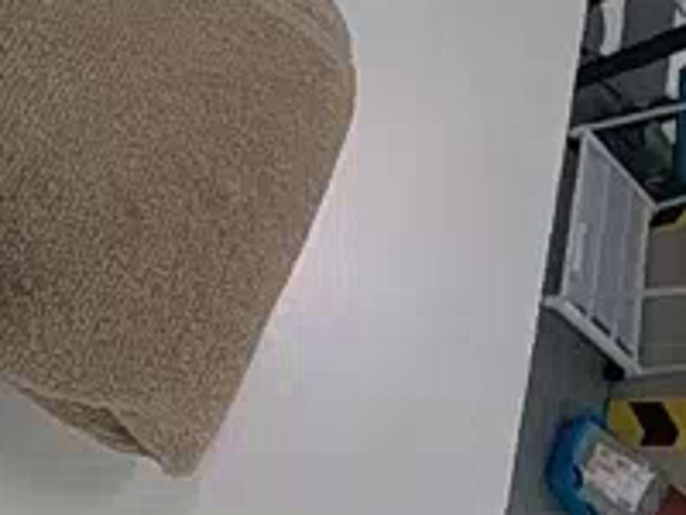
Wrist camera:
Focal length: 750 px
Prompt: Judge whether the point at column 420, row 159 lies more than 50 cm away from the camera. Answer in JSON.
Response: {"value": false}

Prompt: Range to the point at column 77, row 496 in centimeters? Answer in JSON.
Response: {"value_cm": 22.0}

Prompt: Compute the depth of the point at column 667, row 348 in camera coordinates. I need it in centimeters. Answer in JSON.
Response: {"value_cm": 211.1}

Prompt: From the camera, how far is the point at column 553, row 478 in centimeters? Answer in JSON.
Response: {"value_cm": 186.5}

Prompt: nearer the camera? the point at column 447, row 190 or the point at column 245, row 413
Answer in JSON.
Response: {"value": "point at column 245, row 413"}

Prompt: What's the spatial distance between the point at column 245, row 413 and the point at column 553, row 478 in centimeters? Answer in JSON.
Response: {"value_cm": 174.0}

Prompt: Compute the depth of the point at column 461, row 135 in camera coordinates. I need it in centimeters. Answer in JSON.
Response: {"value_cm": 40.2}

